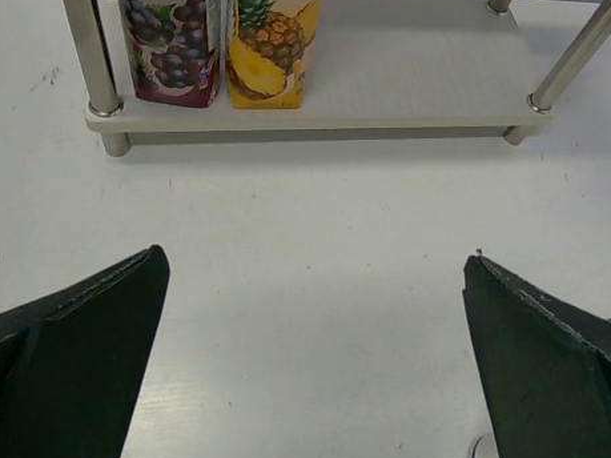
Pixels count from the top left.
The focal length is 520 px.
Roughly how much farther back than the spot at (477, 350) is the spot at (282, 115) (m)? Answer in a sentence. Depth-wise, the spot at (282, 115) exceeds the spot at (477, 350) by 0.373 m.
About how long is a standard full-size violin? A full-size violin is about 60 centimetres long.
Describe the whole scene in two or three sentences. Two juice cartons, one showing grapes and the other a pineapple, stand on the left part of a low pale shelf with metal posts. The shelf sits on a scuffed white surface that is mostly empty in front of it. Two dark gripper fingers reach in from the left and right, and part of a small pale object shows at the bottom edge.
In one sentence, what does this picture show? It shows a gripper's two dark fingers over a white surface, facing a low shelf that holds two fruit juice cartons.
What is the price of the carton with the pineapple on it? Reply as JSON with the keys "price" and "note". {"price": null, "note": "The price can't be told from the photo."}
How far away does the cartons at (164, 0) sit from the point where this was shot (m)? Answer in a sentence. From the look of it, the cartons at (164, 0) are 0.377 m from the camera.
